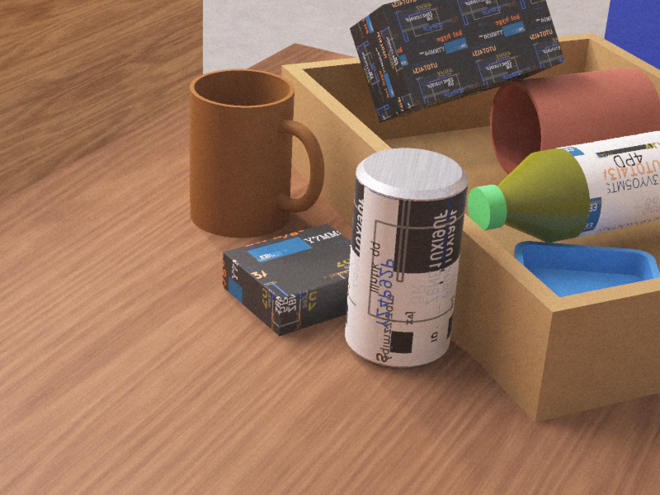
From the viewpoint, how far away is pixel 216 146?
87.4 cm

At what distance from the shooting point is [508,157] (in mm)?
1014

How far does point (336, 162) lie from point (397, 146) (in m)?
0.132

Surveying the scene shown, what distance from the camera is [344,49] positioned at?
12.666 feet

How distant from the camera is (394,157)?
2.449 ft

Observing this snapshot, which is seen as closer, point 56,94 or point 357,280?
point 357,280

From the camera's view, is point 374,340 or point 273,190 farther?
point 273,190

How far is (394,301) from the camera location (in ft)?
2.426

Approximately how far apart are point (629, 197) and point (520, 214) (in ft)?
0.257

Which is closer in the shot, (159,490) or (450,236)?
(159,490)

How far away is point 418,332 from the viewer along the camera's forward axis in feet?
2.463

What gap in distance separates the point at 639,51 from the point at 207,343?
2283mm

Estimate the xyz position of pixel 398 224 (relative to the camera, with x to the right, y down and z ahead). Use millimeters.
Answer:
(39, -13, 716)

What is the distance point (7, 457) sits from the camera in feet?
2.208

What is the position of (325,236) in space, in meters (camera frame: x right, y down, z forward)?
(-0.003, -0.008, 0.854)

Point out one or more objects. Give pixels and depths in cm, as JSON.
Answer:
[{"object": "mug", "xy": [570, 111], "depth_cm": 95.6}]

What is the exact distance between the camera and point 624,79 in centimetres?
98.8

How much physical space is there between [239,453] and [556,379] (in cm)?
18.5
